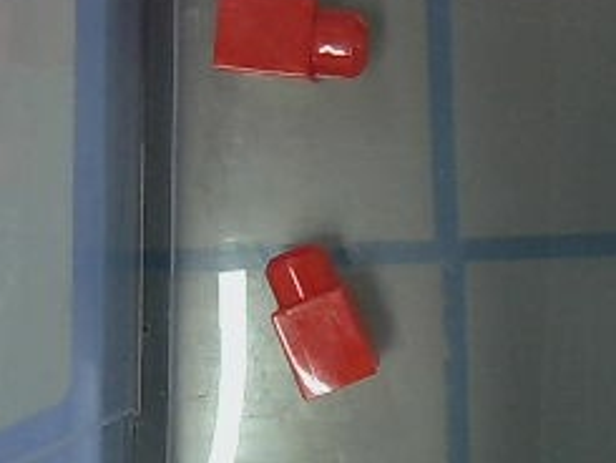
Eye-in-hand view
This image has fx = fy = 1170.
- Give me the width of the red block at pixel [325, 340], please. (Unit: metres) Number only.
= 0.032
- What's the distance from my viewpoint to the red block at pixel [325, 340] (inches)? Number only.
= 17.8
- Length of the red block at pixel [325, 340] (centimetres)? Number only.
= 5.7
